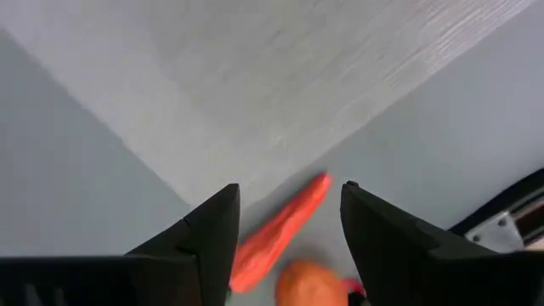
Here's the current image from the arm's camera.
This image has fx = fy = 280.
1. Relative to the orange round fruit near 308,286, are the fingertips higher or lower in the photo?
The fingertips are higher in the photo.
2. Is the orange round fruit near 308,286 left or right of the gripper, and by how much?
Looks like 2.8 cm right.
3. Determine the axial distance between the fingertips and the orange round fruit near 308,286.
Something like 11.2 cm.
